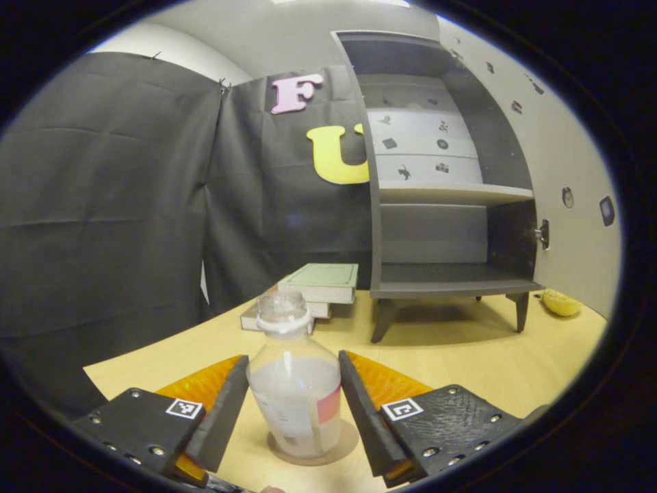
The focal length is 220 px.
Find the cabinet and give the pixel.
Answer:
(446, 198)

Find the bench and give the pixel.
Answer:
(473, 356)

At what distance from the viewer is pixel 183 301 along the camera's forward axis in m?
0.74

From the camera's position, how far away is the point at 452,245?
2.044 feet

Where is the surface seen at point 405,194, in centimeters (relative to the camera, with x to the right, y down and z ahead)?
(16.9, -12.7, 44.2)

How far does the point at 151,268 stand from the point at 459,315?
1.04 m

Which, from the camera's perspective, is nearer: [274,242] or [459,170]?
[459,170]

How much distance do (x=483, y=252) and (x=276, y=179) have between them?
87.8 centimetres

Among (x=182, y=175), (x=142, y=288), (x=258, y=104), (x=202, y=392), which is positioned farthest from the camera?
(x=258, y=104)

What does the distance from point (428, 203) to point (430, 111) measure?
16.43 inches

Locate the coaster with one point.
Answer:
(348, 442)

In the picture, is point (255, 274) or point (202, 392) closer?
point (202, 392)

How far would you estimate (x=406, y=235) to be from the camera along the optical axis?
0.64 m

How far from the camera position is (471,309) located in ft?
1.74

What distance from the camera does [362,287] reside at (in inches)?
33.10

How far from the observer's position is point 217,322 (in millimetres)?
492

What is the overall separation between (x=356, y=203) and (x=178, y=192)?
75.9 cm

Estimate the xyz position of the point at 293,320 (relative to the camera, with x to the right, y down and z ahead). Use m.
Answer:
(-0.017, 0.043, 0.105)

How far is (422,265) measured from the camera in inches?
24.14

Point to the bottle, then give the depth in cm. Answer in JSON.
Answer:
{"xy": [295, 394], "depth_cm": 9.2}

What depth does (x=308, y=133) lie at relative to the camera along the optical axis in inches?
34.08
